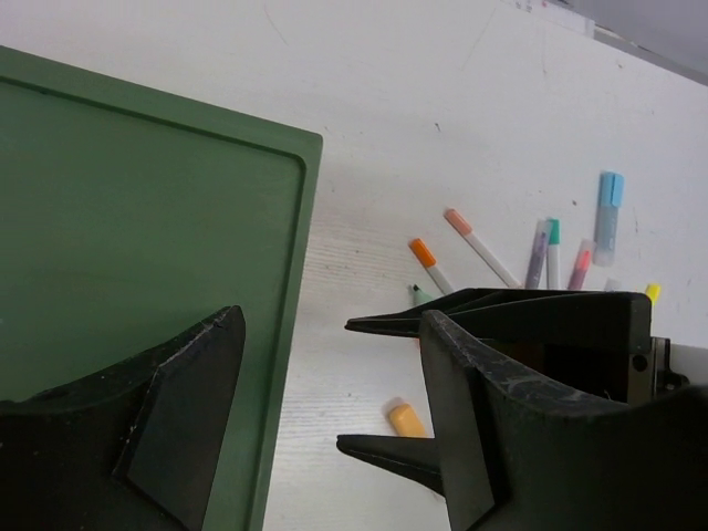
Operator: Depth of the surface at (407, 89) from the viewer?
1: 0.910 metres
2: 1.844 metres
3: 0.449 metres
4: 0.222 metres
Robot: 3
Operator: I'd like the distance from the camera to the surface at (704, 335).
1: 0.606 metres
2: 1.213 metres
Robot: 1
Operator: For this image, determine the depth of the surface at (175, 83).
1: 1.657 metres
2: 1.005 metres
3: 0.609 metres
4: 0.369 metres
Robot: 4
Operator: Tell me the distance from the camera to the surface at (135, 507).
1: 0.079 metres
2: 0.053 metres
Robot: 1
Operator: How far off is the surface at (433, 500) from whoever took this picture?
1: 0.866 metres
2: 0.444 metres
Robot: 2
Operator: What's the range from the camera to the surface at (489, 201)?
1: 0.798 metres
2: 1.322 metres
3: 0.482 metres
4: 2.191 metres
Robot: 3
